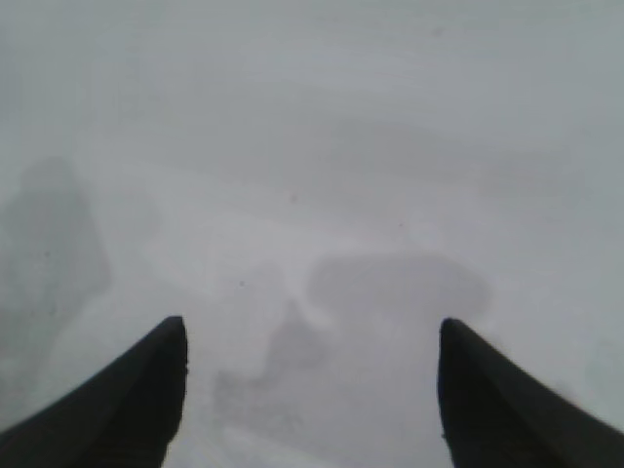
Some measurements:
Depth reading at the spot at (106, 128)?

About 31.7 centimeters from the camera.

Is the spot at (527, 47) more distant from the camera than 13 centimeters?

yes

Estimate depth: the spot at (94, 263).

Depth: 29.5 centimeters.

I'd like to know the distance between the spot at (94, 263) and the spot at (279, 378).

That's roughly 12.9 centimeters.

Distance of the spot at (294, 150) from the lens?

The depth is 29.2 centimeters.

